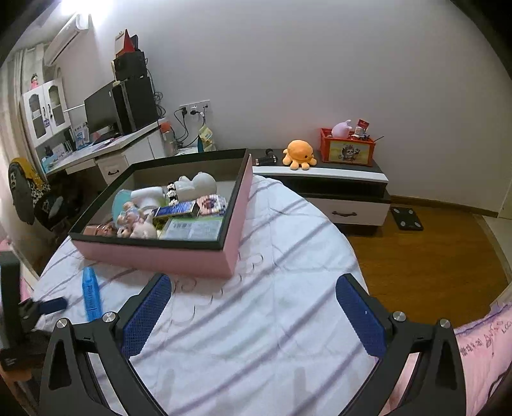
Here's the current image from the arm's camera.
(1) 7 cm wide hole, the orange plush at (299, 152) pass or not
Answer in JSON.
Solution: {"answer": false}
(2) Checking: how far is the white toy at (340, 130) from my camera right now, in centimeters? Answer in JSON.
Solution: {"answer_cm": 98.5}
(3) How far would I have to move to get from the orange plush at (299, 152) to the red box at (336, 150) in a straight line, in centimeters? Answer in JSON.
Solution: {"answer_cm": 23.8}
